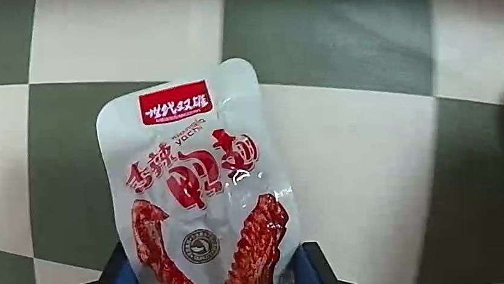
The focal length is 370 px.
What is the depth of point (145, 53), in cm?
11.9
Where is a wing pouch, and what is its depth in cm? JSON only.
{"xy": [207, 220], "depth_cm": 10.0}
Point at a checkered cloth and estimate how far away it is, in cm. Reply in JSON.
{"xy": [333, 15], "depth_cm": 11.1}
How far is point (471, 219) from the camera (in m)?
0.11
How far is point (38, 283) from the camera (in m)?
0.13
